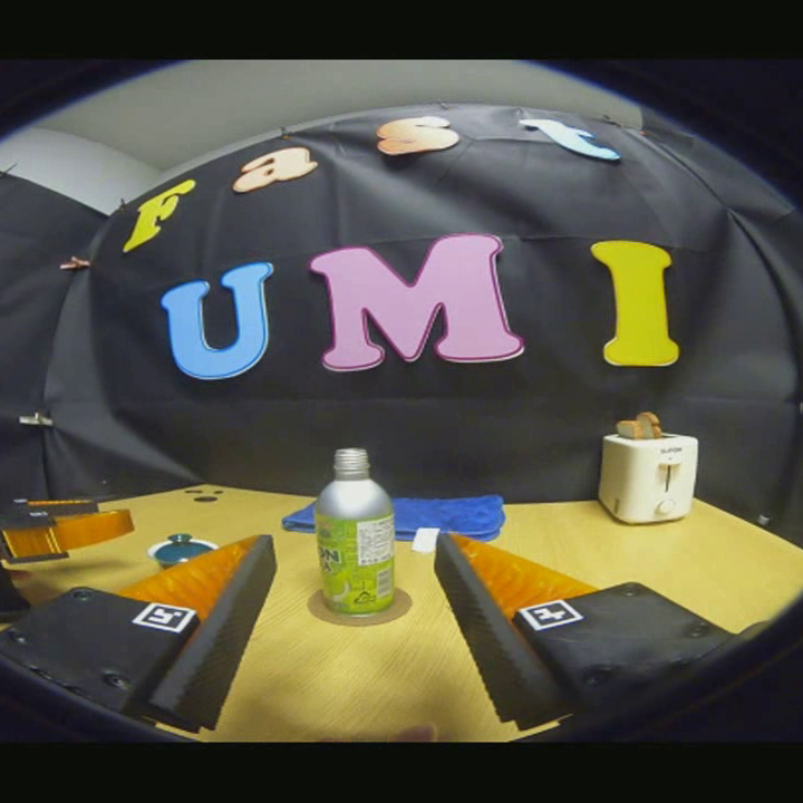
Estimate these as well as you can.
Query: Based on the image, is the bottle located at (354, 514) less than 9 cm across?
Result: yep
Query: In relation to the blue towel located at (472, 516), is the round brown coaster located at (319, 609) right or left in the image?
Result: left
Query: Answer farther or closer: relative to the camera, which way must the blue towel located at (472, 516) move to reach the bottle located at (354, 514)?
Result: closer
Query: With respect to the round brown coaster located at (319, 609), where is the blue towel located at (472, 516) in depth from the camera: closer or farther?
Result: farther
